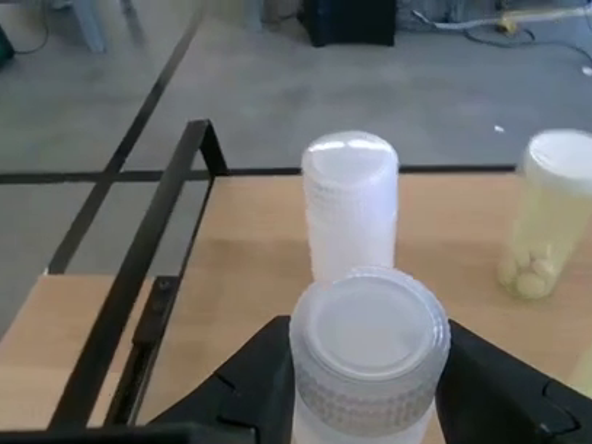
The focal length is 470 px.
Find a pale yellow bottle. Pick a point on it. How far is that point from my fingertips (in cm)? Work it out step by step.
Where the fingertips would meet: at (367, 349), depth ≈ 11.0 cm
Pale yellow bottle: at (570, 160), depth ≈ 14.9 cm
Forward = object depth − fingertip depth = 14.9 − 11.0 = 3.9 cm
Right of the fingertips ≈ 6.9 cm
Down from the fingertips ≈ -5.3 cm
Total distance = √(forward² + right² + down²) = √(3.9² + 6.9² + (-5.3)²) = 9.5 cm
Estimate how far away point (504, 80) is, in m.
2.26
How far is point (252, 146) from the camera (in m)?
2.00
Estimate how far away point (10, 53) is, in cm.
272.6
